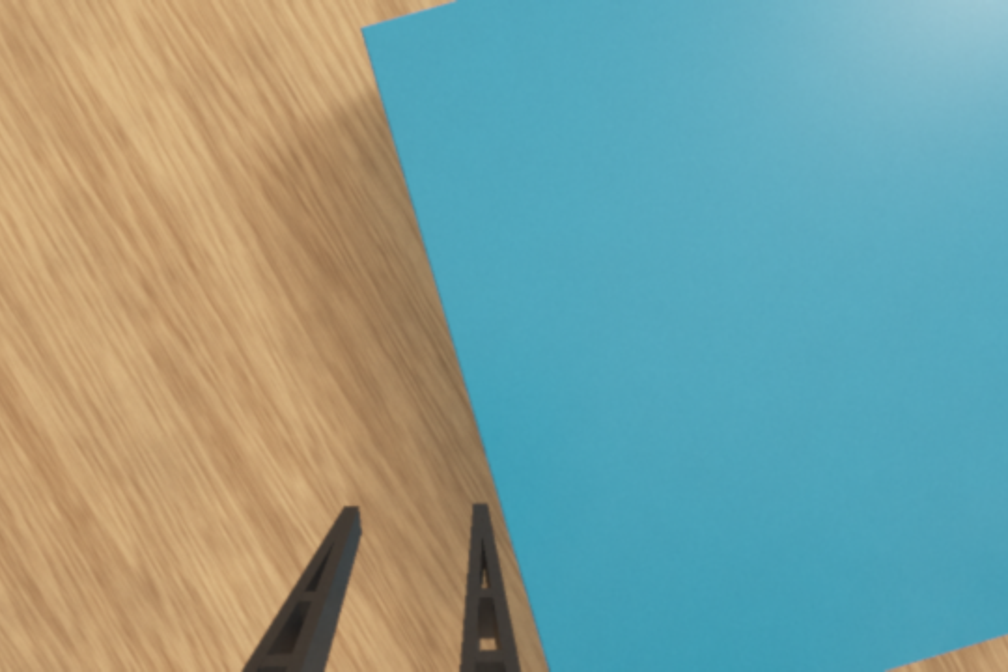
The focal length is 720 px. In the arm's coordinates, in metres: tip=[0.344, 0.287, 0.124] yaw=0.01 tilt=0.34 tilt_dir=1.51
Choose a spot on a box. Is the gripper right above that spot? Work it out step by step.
Box: at (773, 316)
Spot straight below the gripper: (453, 418)
Gap right in the picture ≈ 0.111 m
Gap up in the picture ≈ 0.040 m
Picture right, in the arm's axes = (cos(yaw), sin(yaw)) = (cos(0.01), sin(0.01)) = (1.000, 0.010)
Picture up, in the arm's axes = (-sin(yaw), cos(yaw)) = (-0.010, 1.000)
Move = gap right · picture right + gap up · picture up = 0.111 · (1.000, 0.010) + 0.040 · (-0.010, 1.000) = (0.111, 0.041) m
Target = tip + move = (0.344, 0.287) + (0.111, 0.041) = (0.455, 0.328) m
Distance to move = √(0.111² + 0.041²) = 0.118 m
Lined up (within 0.02 m)? 0.118 ≥ 0.02, so no
